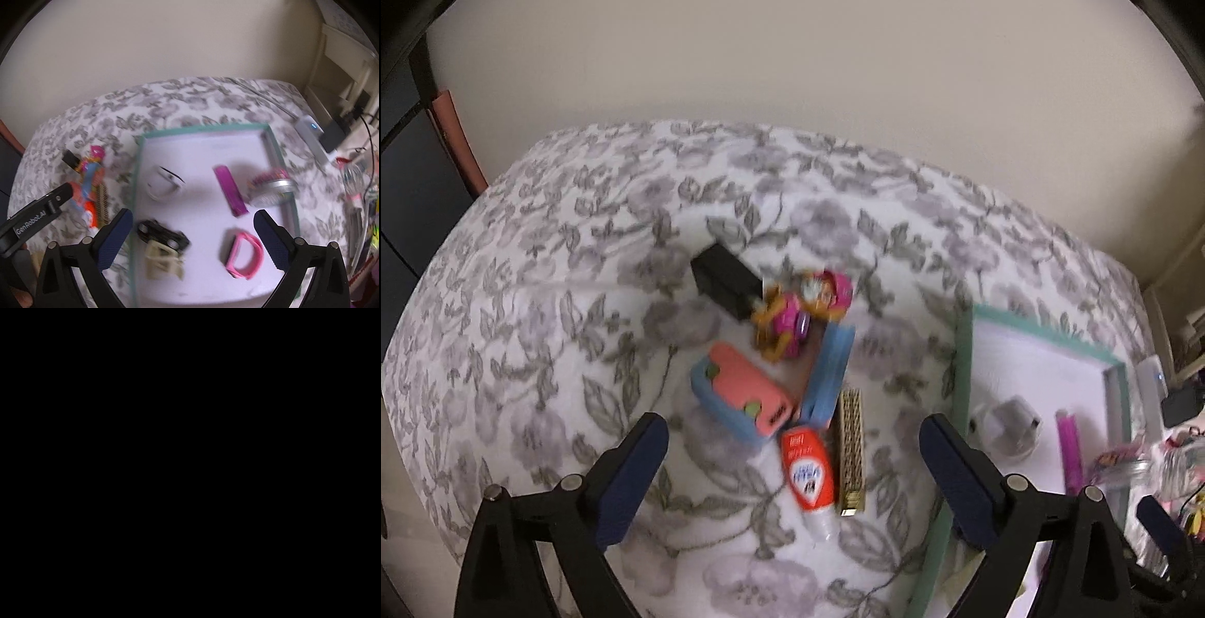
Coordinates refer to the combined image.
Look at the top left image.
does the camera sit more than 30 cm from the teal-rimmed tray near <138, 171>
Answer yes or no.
No.

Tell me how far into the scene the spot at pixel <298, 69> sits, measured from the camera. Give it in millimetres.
It's about 305 mm away.

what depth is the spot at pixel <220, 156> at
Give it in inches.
Approximately 9 in.

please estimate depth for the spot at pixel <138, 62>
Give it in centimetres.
I'd estimate 34 cm.

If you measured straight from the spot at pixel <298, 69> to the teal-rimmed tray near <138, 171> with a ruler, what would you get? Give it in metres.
Just about 0.56 m.

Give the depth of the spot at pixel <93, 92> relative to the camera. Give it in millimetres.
Approximately 402 mm.

